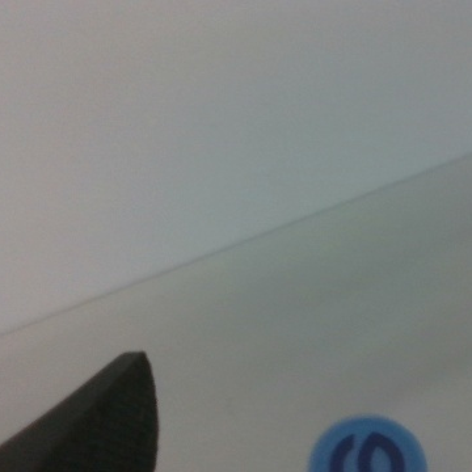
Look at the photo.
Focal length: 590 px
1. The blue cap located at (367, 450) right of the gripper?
yep
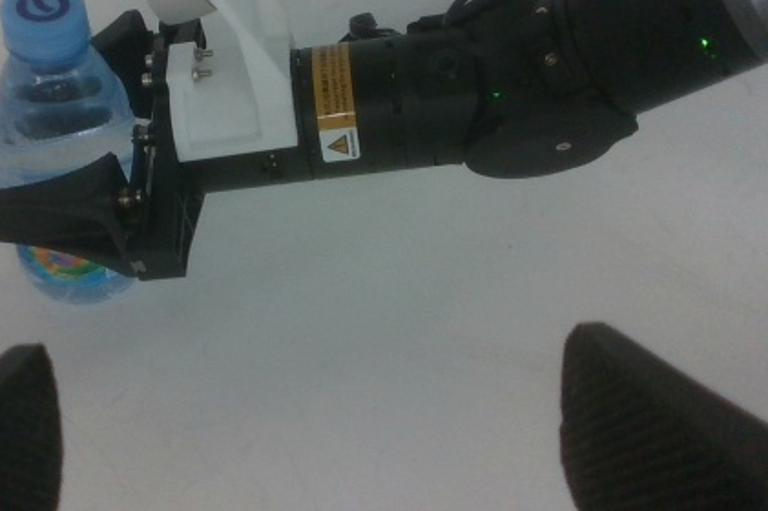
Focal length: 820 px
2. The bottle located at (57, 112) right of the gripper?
nope
